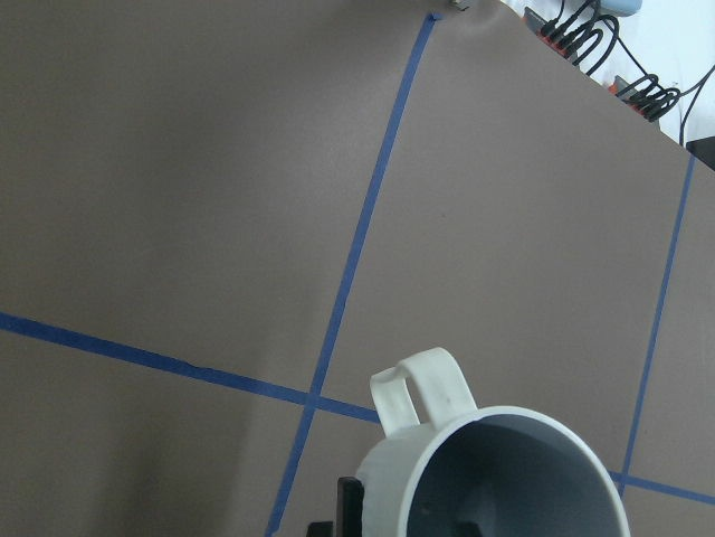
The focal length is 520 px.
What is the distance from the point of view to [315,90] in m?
0.413

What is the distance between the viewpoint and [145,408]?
0.354 m

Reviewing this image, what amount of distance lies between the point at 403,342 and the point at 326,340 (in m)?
0.073

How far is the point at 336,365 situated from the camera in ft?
1.375

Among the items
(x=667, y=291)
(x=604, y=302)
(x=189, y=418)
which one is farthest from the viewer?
(x=667, y=291)

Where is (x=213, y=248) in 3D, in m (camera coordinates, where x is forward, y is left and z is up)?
(0.376, 0.104, 0.016)

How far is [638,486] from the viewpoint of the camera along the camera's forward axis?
58.6 centimetres

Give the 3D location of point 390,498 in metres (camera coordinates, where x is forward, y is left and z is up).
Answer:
(0.181, -0.011, -0.079)

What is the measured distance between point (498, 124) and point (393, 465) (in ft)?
1.280

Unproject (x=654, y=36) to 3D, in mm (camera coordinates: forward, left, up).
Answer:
(776, -444, 353)

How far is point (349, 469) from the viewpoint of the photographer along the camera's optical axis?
1.384ft

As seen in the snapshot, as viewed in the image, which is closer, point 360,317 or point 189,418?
point 189,418

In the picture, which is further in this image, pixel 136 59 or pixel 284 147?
pixel 284 147

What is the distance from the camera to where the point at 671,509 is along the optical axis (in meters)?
0.614

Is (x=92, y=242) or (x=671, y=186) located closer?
(x=92, y=242)

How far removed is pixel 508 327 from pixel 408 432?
31.6cm

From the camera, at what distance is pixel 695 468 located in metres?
0.636

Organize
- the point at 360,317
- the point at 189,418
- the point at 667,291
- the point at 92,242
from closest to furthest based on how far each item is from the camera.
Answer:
the point at 92,242, the point at 189,418, the point at 360,317, the point at 667,291

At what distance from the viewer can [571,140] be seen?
54.4 cm

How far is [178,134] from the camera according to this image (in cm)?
36.6

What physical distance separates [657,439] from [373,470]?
1.754 ft

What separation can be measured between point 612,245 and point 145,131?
481mm

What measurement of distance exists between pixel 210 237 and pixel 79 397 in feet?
0.443
